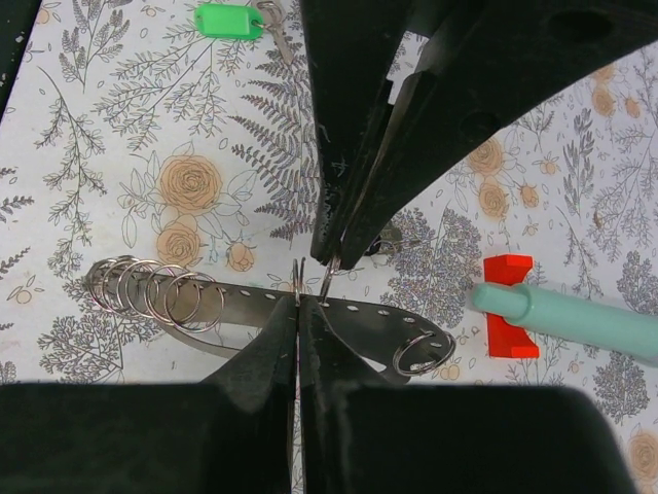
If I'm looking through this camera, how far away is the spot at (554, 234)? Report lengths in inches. about 15.4 inches
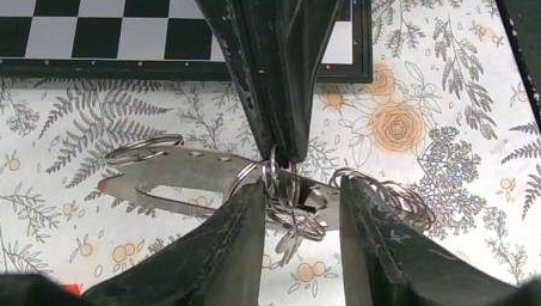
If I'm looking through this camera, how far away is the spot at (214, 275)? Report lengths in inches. about 3.2 inches
